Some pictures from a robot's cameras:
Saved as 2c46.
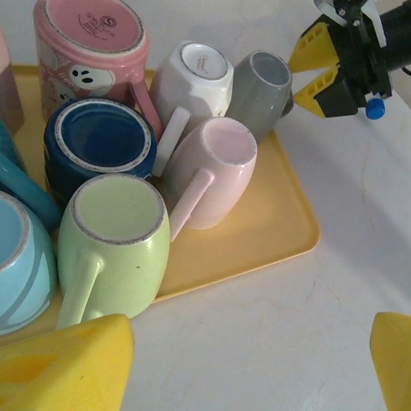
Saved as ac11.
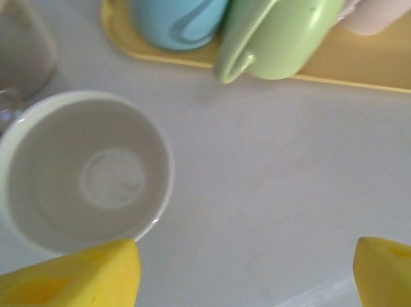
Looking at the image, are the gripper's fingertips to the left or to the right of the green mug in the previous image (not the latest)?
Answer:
right
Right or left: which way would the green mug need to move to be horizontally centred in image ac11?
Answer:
left
